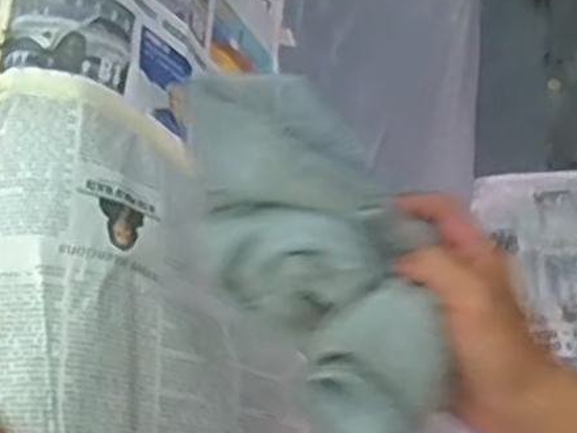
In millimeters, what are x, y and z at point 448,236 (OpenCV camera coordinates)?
(89, 11, 464)

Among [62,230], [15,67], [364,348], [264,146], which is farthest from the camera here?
[15,67]

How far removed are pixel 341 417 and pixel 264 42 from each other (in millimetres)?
526

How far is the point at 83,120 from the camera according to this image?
586 millimetres

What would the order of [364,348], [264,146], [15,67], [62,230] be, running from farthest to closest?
[15,67] → [62,230] → [264,146] → [364,348]

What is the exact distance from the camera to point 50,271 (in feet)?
1.73

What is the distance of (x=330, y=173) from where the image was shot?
1.411 ft

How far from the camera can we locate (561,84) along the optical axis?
2.33 m

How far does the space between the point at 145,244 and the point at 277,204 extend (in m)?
0.16

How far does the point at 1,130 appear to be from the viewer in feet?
1.91

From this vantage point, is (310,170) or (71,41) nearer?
(310,170)

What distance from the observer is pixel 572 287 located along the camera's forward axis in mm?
1418

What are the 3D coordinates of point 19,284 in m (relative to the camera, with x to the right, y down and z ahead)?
(-0.161, 0.042, 0.524)

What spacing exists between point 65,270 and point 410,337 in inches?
9.04

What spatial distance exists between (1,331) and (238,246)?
0.16 m

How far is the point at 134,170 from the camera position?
1.963 feet

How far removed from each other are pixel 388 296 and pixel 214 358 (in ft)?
0.66

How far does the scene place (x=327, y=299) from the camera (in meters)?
0.44

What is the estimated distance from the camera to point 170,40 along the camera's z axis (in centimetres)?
69.4

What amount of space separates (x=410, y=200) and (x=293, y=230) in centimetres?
6.9

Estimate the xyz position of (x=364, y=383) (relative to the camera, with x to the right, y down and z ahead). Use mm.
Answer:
(37, 80, 400)

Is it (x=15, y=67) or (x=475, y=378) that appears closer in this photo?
(x=475, y=378)

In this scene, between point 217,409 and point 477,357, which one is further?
point 217,409
